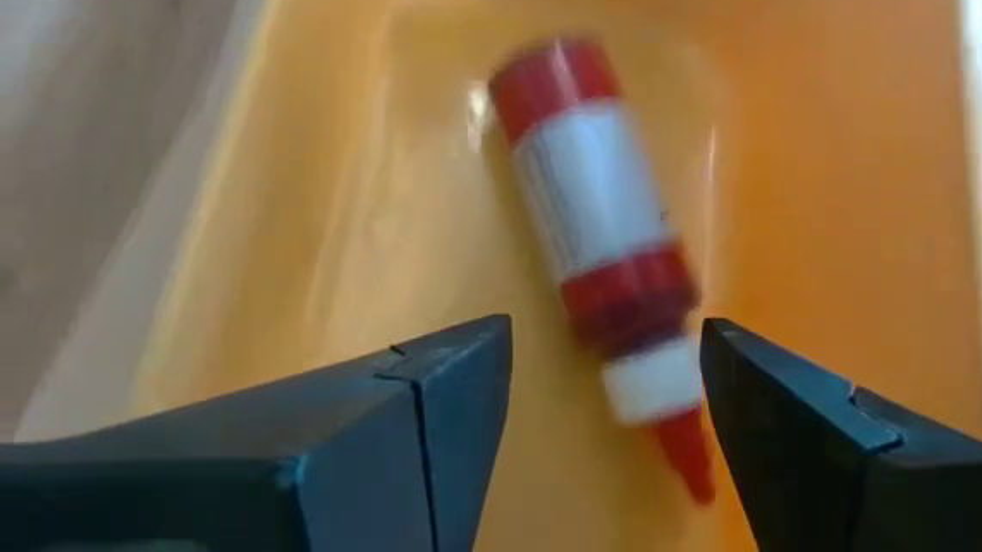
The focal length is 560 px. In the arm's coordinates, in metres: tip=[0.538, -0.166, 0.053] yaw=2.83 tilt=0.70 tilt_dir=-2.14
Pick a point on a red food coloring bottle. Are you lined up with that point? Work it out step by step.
Red food coloring bottle: pixel (594, 234)
Spot straight below the gripper: (561, 363)
Offset right in the picture ≈ 0.000 m
Offset up in the picture ≈ 0.026 m
Picture right, in the arm's axes = (cos(yaw), sin(yaw)) = (cos(2.83), sin(2.83)) = (-0.952, 0.307)
Picture up, in the arm's axes = (-sin(yaw), cos(yaw)) = (-0.307, -0.952)
Move = offset right × picture right + offset up × picture up = 0.000 × (-0.952, 0.307) + 0.026 × (-0.307, -0.952) = (-0.008, -0.025) m
Target = tip + move = (0.538, -0.166) + (-0.008, -0.025) = (0.530, -0.191) m
Length of the move = √((-0.008)² + (-0.025)²) = 0.026 m
Lined up (within 0.02 m)? 0.026 ≥ 0.02, so no
